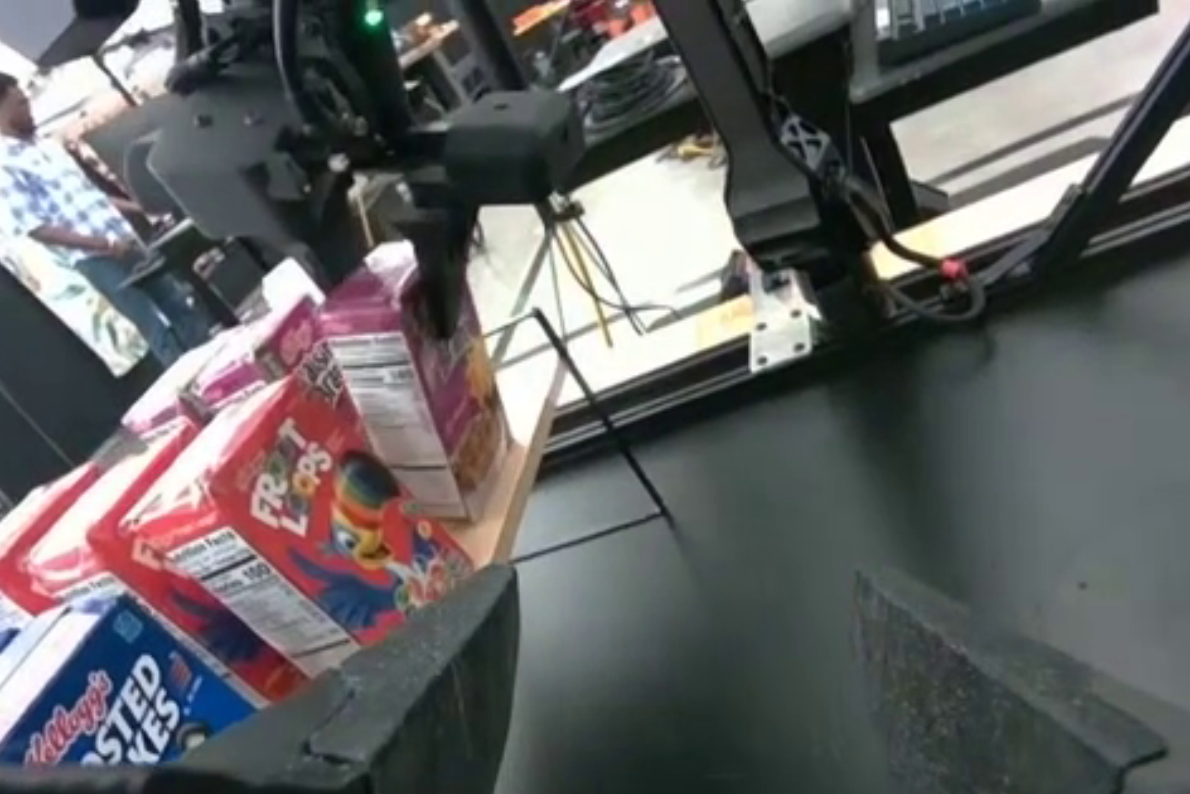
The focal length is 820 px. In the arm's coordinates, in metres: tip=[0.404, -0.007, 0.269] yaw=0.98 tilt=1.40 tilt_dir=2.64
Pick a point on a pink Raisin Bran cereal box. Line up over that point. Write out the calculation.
Pink Raisin Bran cereal box: pixel (422, 386)
Where the gripper would land: below the image
Offset right in the image ≈ -0.124 m
Offset up in the image ≈ 0.243 m
Image right, in the arm's axes = (cos(yaw), sin(yaw)) = (cos(0.98), sin(0.98)) = (0.557, 0.830)
Image up, in the arm's axes = (-sin(yaw), cos(yaw)) = (-0.830, 0.557)
Move = offset right × image right + offset up × image up = -0.124 × (0.557, 0.830) + 0.243 × (-0.830, 0.557) = (-0.271, 0.032) m
Goal = tip + move = (0.404, -0.007) + (-0.271, 0.032) = (0.133, 0.025) m
Distance to move = √((-0.271)² + 0.032²) = 0.273 m
Lined up already (within 0.02 m)? 0.273 ≥ 0.02, so no
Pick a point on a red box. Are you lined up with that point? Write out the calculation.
Red box: pixel (92, 563)
Where the gripper would land: below the image
Offset right in the image ≈ -0.226 m
Offset up in the image ≈ 0.146 m
Image right, in the arm's axes = (cos(yaw), sin(yaw)) = (cos(0.98), sin(0.98)) = (0.557, 0.830)
Image up, in the arm's axes = (-sin(yaw), cos(yaw)) = (-0.830, 0.557)
Move = offset right × image right + offset up × image up = -0.226 × (0.557, 0.830) + 0.146 × (-0.830, 0.557) = (-0.247, -0.106) m
Goal = tip + move = (0.404, -0.007) + (-0.247, -0.106) = (0.157, -0.113) m
Distance to move = √((-0.247)² + (-0.106)²) = 0.269 m
Lined up (within 0.02 m)? 0.269 ≥ 0.02, so no
